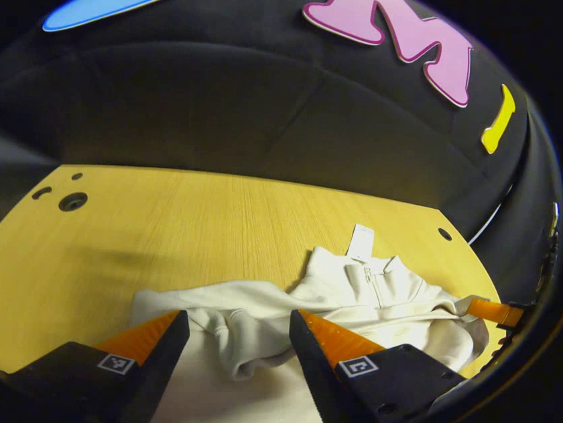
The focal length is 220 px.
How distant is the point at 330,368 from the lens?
0.238 feet

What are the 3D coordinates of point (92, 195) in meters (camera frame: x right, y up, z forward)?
(-0.299, 0.035, 0.245)

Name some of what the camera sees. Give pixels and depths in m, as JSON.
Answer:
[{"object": "folded sleeve", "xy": [242, 349], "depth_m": 0.136}, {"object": "white paper tag", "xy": [361, 241], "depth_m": 0.342}, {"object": "yellow wood-grain tabletop", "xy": [189, 228], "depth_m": 0.261}]

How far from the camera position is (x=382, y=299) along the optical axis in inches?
9.49

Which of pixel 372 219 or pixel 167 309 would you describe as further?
pixel 372 219

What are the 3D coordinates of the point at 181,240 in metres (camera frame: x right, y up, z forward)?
(-0.122, -0.040, 0.242)

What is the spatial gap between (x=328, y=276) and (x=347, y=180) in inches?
10.19

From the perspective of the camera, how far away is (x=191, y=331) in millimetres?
143

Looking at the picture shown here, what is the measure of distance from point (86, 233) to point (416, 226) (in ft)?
2.115

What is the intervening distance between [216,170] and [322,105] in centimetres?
22.2

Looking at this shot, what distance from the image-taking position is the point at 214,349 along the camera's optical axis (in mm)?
139

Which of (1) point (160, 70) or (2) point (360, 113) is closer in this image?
(1) point (160, 70)

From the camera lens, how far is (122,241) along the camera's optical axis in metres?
0.207

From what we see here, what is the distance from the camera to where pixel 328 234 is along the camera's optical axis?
33.2cm

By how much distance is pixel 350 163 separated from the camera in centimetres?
39.2

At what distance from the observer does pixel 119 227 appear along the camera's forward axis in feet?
0.728

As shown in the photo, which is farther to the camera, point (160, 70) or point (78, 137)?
point (78, 137)

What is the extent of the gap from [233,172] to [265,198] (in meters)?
0.083
